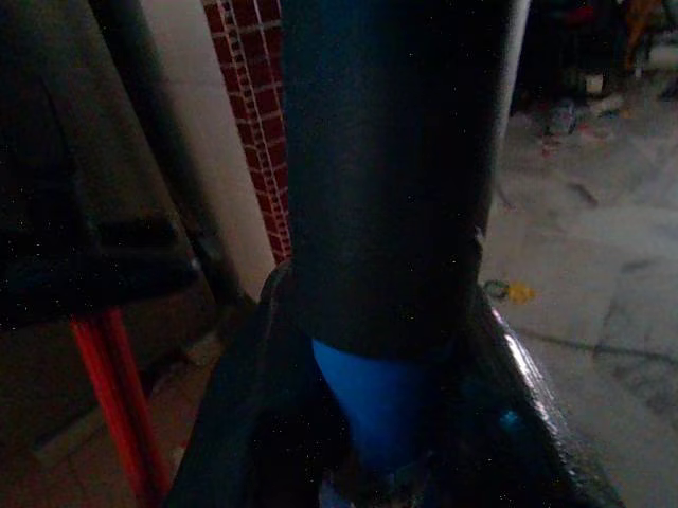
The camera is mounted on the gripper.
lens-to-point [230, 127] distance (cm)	90
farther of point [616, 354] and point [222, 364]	point [616, 354]
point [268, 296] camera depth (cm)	7
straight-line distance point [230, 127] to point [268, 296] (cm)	89
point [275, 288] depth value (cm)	7
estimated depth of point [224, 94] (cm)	85
